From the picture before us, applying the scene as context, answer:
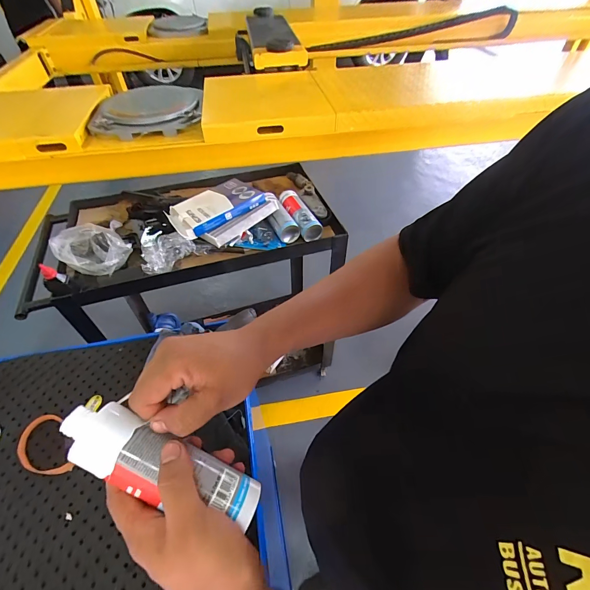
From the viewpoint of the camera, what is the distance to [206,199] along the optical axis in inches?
38.17

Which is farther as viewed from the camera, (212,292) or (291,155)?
(212,292)

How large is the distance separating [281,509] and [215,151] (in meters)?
1.331

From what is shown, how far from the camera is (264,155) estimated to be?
116.8 centimetres

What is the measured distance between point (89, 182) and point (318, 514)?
126.8cm

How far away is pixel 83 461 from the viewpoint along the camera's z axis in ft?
0.815

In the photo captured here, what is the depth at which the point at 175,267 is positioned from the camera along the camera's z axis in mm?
904

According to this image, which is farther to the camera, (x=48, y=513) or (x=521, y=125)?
(x=521, y=125)

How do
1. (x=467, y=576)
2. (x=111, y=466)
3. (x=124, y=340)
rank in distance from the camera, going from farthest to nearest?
(x=124, y=340) → (x=467, y=576) → (x=111, y=466)

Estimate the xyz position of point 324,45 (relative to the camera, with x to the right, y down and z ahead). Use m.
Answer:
(0.198, -1.660, 2.138)

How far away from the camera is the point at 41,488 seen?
1.415ft

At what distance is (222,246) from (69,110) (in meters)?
1.218

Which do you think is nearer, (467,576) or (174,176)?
(467,576)

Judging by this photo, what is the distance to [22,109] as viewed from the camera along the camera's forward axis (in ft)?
4.705

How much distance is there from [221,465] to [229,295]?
5.619 ft

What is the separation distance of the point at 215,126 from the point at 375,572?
1.104 m

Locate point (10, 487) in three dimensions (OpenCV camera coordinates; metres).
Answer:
(-0.385, 0.260, 0.435)

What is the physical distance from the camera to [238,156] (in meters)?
1.151

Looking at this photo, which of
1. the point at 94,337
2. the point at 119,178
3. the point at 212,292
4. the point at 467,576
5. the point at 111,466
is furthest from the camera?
the point at 212,292

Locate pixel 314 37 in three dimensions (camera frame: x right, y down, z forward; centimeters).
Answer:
(12.0, -159.4, 199.0)

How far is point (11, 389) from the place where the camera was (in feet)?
1.701

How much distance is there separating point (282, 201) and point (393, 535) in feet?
2.912

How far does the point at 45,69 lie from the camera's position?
6.350ft
